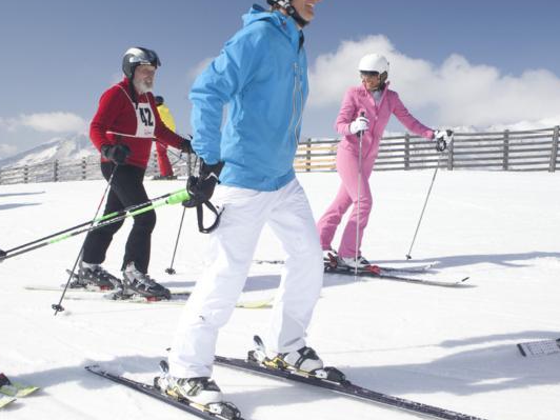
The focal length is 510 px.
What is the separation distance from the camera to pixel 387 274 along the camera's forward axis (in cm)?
596

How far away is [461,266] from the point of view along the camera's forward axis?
654cm

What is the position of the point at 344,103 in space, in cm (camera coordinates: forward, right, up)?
(605, 78, 128)

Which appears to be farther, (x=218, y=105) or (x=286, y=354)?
(x=286, y=354)

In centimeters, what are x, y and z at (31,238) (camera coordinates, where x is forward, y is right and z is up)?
(935, -448, -51)

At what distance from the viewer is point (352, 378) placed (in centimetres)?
318

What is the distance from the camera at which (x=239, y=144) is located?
2.75 meters

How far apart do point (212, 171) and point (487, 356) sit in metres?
2.41

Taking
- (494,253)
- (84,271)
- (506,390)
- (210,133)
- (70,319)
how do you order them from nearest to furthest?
(210,133), (506,390), (70,319), (84,271), (494,253)

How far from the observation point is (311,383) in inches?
118

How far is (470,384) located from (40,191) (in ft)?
59.2

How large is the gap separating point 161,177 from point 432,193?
9.15 meters

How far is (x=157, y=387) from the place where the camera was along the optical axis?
2880mm

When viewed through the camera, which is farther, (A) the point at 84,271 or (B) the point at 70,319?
(A) the point at 84,271

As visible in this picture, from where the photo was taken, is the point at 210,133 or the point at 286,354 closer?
the point at 210,133

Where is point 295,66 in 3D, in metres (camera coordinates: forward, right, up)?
(2.83, 0.09, 0.80)

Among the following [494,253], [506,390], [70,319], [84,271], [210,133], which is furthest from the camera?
[494,253]

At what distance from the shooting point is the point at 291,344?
124 inches

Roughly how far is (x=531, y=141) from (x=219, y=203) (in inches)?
930

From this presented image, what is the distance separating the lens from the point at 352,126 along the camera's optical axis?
567cm

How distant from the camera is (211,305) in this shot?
266cm

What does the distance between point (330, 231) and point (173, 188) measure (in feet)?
35.5

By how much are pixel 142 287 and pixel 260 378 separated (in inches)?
89.4
